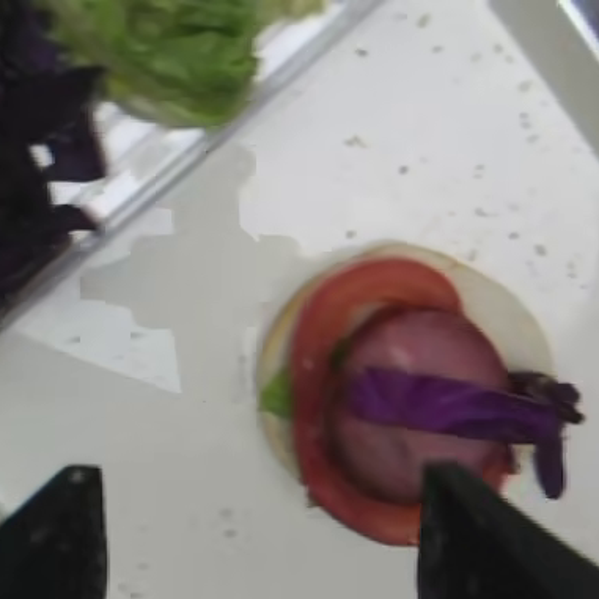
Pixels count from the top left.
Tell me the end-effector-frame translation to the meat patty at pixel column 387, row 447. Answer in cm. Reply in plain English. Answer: Shift 3.9 centimeters right, 4.4 centimeters down and 10.1 centimeters forward.
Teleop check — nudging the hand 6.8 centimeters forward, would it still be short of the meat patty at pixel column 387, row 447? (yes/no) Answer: Yes
